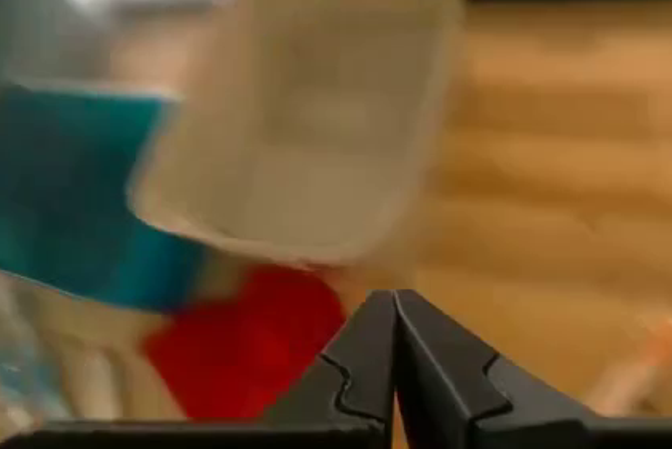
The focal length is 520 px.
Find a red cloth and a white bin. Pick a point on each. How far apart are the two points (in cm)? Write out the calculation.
Red cloth: pixel (235, 349), depth ~ 29.6 cm
White bin: pixel (278, 178), depth ~ 33.9 cm
Gap in the image plane ~ 10.3 cm
Depth gap = 33.9 - 29.6 = 4.3 cm
Straight-line distance = sqrt(gap in the image plane**2 + depth gap**2) = sqrt(10.3**2 + 4.3**2) = 11.2 cm
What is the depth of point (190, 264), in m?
0.324
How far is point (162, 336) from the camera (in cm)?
32.1
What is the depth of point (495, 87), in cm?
31.3
